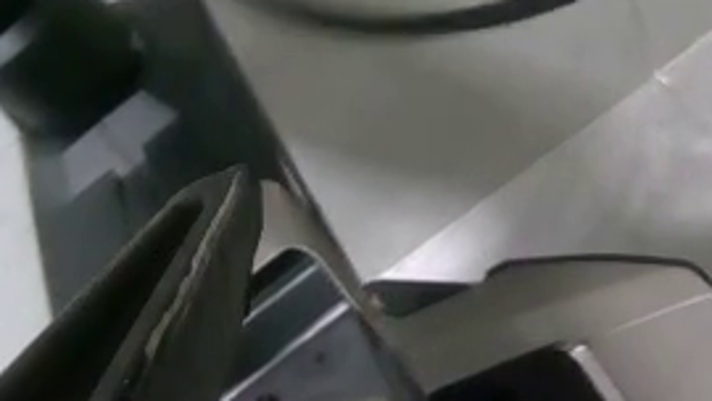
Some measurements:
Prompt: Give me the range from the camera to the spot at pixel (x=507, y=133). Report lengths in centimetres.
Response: Estimated at 89.0 cm.

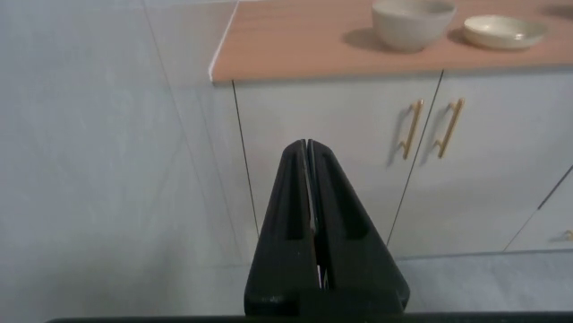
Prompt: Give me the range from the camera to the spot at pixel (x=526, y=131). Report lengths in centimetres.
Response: Estimated at 57.2 cm.

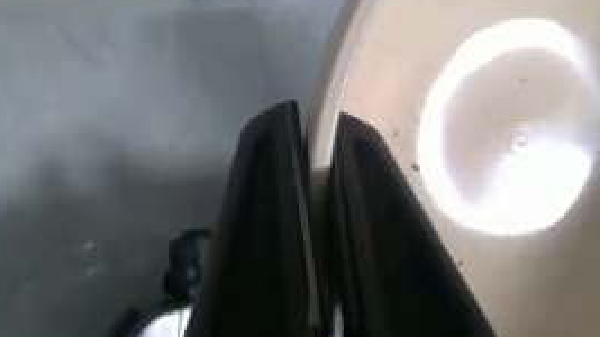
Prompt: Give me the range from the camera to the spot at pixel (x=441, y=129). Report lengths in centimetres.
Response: Estimated at 17.9 cm.

